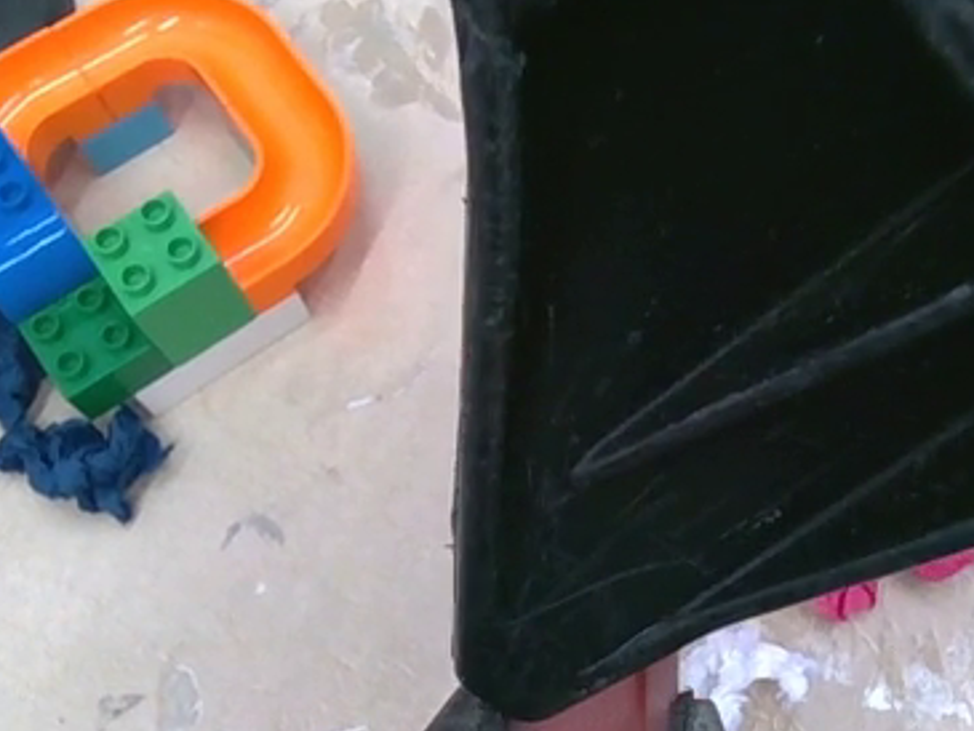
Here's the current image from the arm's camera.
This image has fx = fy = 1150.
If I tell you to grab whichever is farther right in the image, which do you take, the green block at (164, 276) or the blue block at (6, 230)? the green block
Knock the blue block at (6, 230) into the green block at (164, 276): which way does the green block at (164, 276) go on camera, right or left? right
